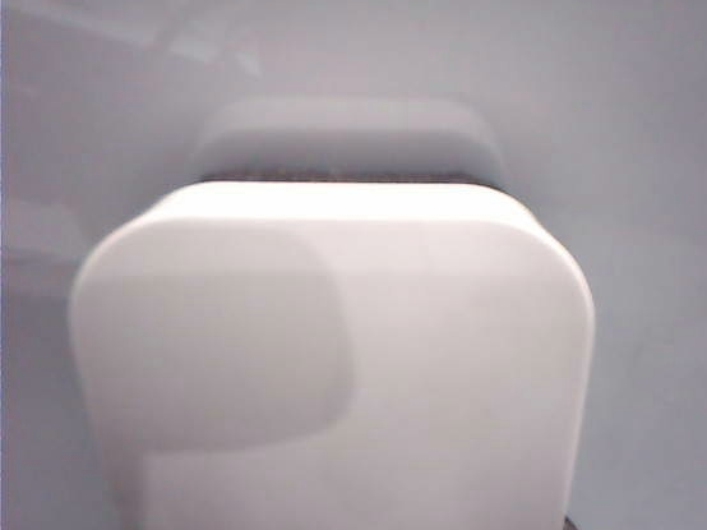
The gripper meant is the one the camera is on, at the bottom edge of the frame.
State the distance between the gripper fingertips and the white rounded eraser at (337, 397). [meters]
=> 0.036 meters
